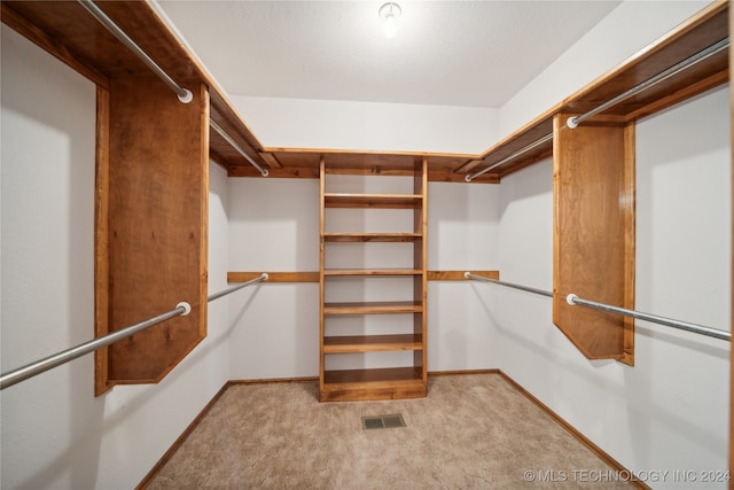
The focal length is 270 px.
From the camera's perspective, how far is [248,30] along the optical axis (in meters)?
1.76

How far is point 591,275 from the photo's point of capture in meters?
1.50

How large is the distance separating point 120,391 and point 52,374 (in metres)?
0.41

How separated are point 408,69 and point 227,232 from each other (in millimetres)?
2138

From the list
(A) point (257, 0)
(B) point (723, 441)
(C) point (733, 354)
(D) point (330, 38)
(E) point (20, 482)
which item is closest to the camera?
(C) point (733, 354)

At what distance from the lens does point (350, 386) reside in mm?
2295

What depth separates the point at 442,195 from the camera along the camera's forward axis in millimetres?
2770

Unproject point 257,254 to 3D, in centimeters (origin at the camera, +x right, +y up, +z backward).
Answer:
(-106, -9, -260)

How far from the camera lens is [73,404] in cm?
109

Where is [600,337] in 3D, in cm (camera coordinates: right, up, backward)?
(131, -52, -151)

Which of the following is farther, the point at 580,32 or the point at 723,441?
the point at 580,32

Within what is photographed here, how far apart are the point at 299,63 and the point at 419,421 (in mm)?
2898

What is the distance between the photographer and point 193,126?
123 cm

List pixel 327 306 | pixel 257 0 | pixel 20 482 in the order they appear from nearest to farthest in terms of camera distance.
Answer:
pixel 20 482 < pixel 257 0 < pixel 327 306

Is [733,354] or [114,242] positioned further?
[114,242]

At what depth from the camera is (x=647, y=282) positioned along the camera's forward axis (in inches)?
56.7

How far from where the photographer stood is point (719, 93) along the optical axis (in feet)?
3.78

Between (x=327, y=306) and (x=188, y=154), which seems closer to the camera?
(x=188, y=154)

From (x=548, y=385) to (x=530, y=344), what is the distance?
0.32 metres

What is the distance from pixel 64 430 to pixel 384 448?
1603mm

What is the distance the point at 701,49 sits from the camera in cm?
101

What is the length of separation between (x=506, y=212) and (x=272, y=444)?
2.78 metres

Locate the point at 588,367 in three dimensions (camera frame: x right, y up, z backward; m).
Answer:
(1.48, -0.82, -1.79)
